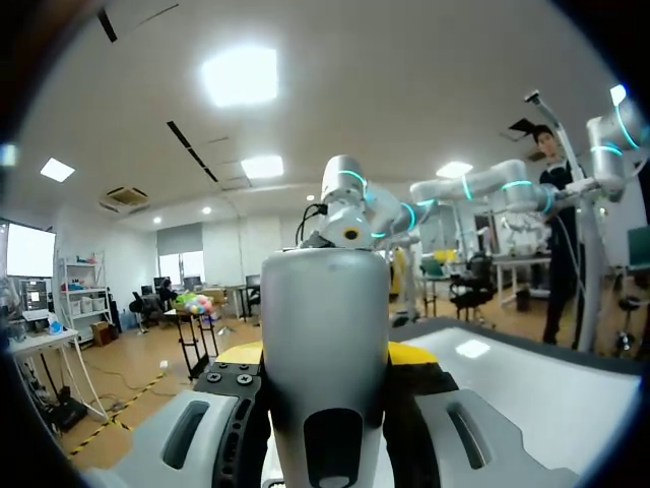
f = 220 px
Looking through the camera, the spot at pixel x=290, y=283 is about 71 millimeters away.
distance from the spot at pixel x=278, y=150 to the probe at x=325, y=337 is roughly 3059 millimeters
The distance from the camera to the probe at x=325, y=337 is 68 millimeters.
In camera coordinates, the spot at pixel x=241, y=150 has a depth of 2478 millimeters.
The distance from the camera to the spot at pixel x=258, y=145 is 2454 millimeters.
